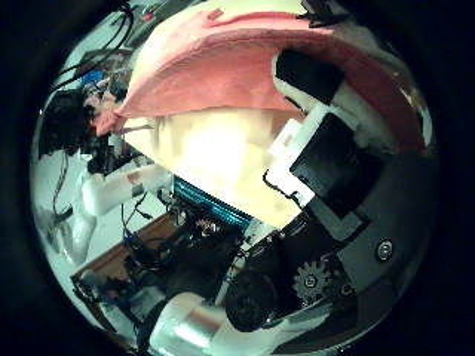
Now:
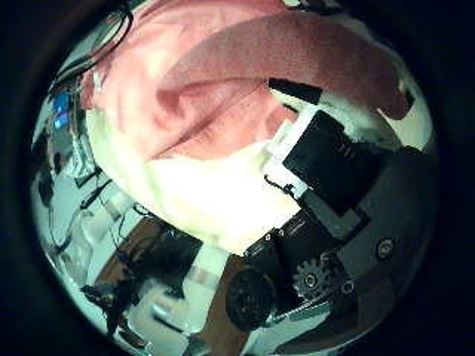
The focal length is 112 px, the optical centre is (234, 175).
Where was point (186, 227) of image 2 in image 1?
[251, 198]
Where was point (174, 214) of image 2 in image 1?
[243, 175]
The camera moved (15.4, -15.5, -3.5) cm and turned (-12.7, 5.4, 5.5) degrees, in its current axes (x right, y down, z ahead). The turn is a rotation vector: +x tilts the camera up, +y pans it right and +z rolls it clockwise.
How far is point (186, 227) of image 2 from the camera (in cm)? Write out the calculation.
In image 1: (251, 198)
Lens distortion: too large to triangulate
Estimated depth ≈ 28.7 cm
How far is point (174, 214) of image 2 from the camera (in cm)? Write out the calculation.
In image 1: (243, 175)
Lens distortion: too large to triangulate
Estimated depth ≈ 26.5 cm
